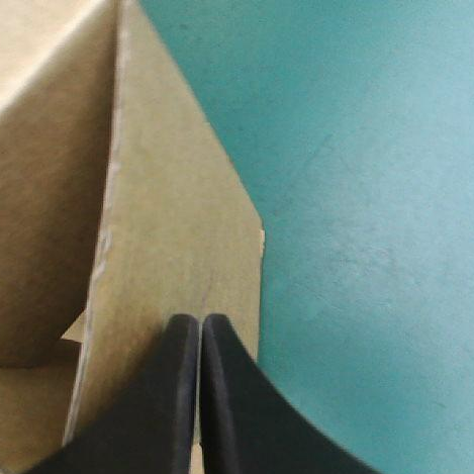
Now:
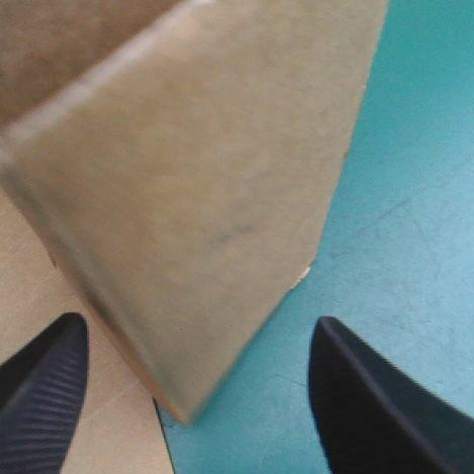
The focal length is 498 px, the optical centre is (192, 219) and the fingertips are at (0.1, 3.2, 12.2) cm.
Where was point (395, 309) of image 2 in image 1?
[338, 245]
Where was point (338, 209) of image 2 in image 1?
[269, 165]
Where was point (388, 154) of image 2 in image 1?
[299, 95]
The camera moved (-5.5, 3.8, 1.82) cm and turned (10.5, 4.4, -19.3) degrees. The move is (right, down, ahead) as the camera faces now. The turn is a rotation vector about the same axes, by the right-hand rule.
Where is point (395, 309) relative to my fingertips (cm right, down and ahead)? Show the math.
Match in image 1: (338, 245)
Lens distortion: small
With the camera's turn undone = (338, 245) rotated by (-10.5, -4.4, 19.3) degrees = (270, 377)
Disparity in x = 270 − 395 = -125 px
Pixels from centre = 270 − 192 = 78 px
Depth = (focal length × move right − pixels from centre × move ahead) ÷ disparity = (498 × (-5.5) − 78 × 1.82) ÷ (-125) = (-2739 − 141.96) ÷ (-125) = -2880.96 ÷ (-125) = 23.0 cm
Right of the camera = (x − centre x) × depth ÷ focal length = (395 − 192) × 23.0 ÷ 498 = 9.4 cm
Down from the camera = (y − centre y) × depth ÷ focal length = (309 − 219) × 23.0 ÷ 498 = 4.2 cm
From the fingertips = (right, down, depth) − fingertips = (9.4, 4.2, 23.0) − (0.1, 3.2, 12.2) = (9.3, 1.0, 10.8) cm
Between the fingers? no
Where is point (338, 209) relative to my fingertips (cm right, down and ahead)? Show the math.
Match in image 1: (269, 165)
Lens distortion: small
With the camera's turn undone = (269, 165) rotated by (-10.5, -4.4, 19.3) degrees = (229, 277)
Disparity in x = 229 − 338 = -109 px
Pixels from centre = 229 − 192 = 37 px
Depth = (focal length × move right − pixels from centre × move ahead) ÷ disparity = (498 × (-5.5) − 37 × 1.82) ÷ (-109) = (-2739 − 67.34) ÷ (-109) = -2806.34 ÷ (-109) = 25.7 cm
Right of the camera = (x − centre x) × depth ÷ focal length = (338 − 192) × 25.7 ÷ 498 = 7.5 cm
Down from the camera = (y − centre y) × depth ÷ focal length = (209 − 219) × 25.7 ÷ 498 = -0.5 cm
From the fingertips = (right, down, depth) − fingertips = (7.5, -0.5, 25.7) − (0.1, 3.2, 12.2) = (7.4, -3.7, 13.5) cm
Between the fingers? no
